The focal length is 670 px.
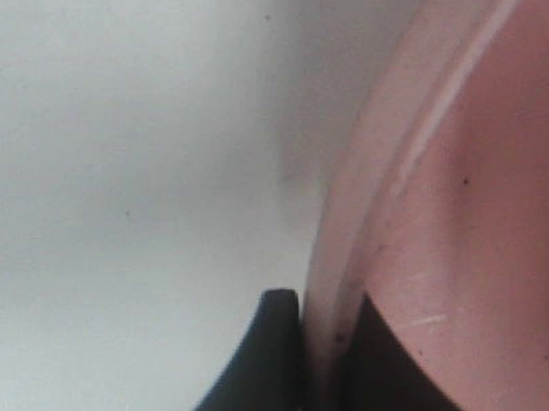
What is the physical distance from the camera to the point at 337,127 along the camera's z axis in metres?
0.139

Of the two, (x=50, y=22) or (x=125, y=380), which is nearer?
(x=50, y=22)

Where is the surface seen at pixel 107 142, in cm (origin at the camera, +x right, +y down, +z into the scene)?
(-3.2, -1.2, 13.2)

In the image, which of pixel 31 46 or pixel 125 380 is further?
pixel 125 380

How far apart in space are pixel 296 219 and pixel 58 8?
63mm

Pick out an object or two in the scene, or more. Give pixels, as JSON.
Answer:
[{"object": "pink plate", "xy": [502, 268]}]

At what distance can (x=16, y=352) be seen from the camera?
5.67 inches

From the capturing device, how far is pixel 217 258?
5.74 inches

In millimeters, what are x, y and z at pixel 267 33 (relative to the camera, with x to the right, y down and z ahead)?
(-1, -33, 129)

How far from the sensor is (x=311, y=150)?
14.0 cm

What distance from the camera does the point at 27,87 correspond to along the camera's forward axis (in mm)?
125

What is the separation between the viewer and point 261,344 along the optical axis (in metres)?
0.096

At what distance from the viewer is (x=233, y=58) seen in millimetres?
130

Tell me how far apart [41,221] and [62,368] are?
0.034 meters

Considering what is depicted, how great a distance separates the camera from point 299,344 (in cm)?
10.0

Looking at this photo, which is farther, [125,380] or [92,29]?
[125,380]

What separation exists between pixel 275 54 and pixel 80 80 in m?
0.037

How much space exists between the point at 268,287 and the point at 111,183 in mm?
41
